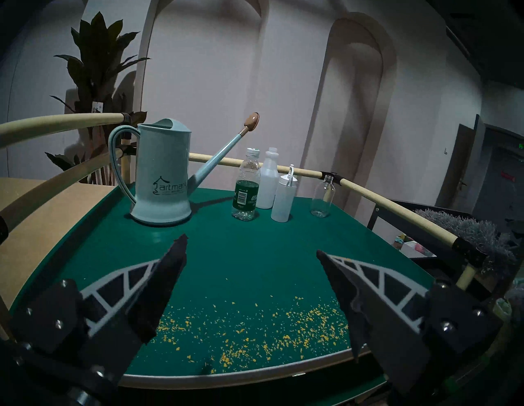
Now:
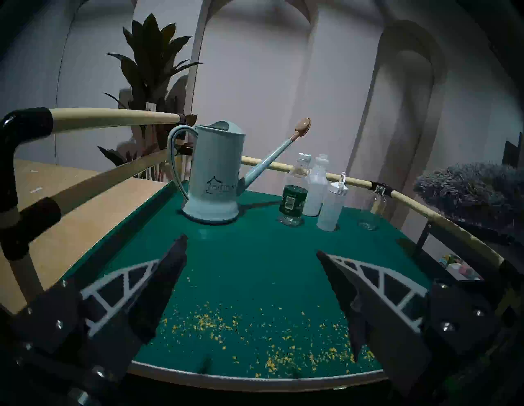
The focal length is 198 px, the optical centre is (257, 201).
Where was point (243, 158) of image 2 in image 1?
[192, 155]
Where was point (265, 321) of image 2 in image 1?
[220, 317]
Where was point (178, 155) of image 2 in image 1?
[124, 156]
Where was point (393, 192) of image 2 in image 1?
[342, 181]
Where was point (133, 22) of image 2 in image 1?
[81, 22]
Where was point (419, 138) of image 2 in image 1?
[368, 127]
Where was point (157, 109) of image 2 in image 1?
[104, 108]
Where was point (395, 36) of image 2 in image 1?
[345, 28]
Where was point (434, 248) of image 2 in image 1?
[385, 230]
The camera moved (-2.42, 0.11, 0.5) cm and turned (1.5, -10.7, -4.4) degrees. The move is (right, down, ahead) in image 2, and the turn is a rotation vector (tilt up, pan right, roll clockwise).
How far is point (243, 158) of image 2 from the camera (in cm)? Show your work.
Match in image 1: (192, 155)
Lens distortion: small
With the camera's turn undone = (192, 155) rotated by (-1.5, 10.7, 4.4) degrees = (235, 159)
Parallax in x = 235 - 243 = -8 px, too small to triangulate
Depth ≈ 66.4 cm
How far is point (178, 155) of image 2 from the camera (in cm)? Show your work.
Match in image 1: (124, 156)
Lens distortion: too large to triangulate
Depth ≈ 64.4 cm
